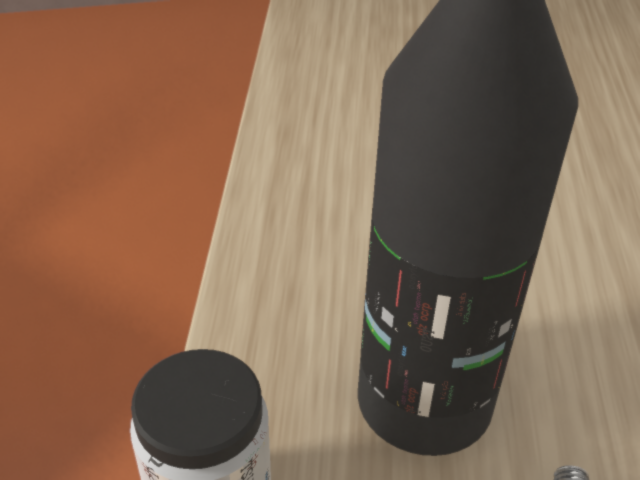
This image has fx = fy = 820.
**Between pixel (366, 322) and the jar located at (200, 419), what's the distance? Report lengths in cm. Number only.**
12.3

**Roughly how far is pixel (327, 105) from pixel (443, 122) in the actual scene? Report lengths in cm. Number only.**
44.0

**With pixel (622, 432) as zero, what's the depth of pixel (164, 353)? Report lengths in cm. Number only.**
108.1

